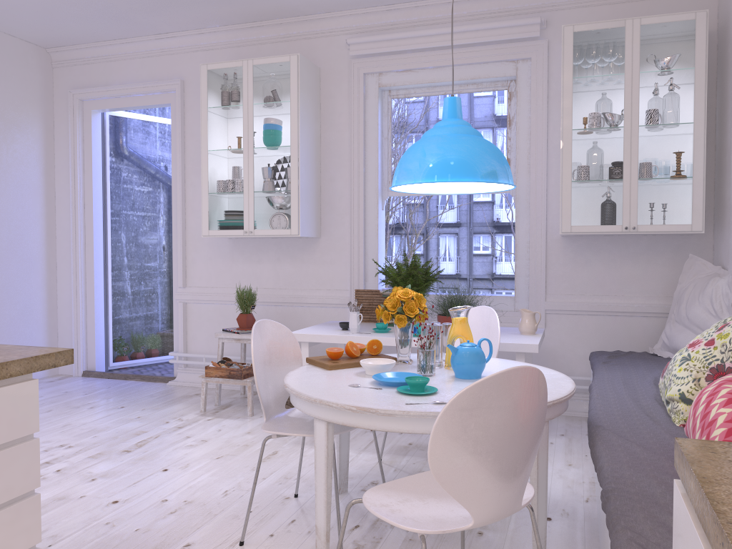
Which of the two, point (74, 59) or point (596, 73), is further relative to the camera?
point (74, 59)

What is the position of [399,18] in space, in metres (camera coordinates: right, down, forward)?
(0.25, -1.89, 4.68)

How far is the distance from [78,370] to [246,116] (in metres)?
2.86

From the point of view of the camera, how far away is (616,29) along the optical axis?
387 cm

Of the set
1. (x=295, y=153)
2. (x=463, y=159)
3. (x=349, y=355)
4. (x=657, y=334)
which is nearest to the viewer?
(x=463, y=159)

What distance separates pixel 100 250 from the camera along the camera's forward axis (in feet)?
19.0

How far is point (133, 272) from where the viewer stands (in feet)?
20.0

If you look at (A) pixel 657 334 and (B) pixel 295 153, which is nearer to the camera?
(A) pixel 657 334

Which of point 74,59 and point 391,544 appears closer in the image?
point 391,544

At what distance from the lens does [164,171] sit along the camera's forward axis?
6.30 m

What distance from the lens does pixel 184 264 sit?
17.5 feet

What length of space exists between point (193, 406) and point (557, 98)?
3378 millimetres

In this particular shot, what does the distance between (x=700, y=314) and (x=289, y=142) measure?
2.90m

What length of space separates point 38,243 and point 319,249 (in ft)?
8.51

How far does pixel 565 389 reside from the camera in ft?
7.50

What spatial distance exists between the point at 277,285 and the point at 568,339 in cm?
226

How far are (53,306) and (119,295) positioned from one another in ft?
1.85

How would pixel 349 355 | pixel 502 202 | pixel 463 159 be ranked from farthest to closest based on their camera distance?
1. pixel 502 202
2. pixel 349 355
3. pixel 463 159

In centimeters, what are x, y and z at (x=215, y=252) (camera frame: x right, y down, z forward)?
(-125, -18, 526)

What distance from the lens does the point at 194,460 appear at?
3.42 m

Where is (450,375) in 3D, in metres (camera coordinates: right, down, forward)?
(0.34, 0.41, 2.55)

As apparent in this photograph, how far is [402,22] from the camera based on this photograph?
15.3ft

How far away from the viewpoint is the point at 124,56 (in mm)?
5458
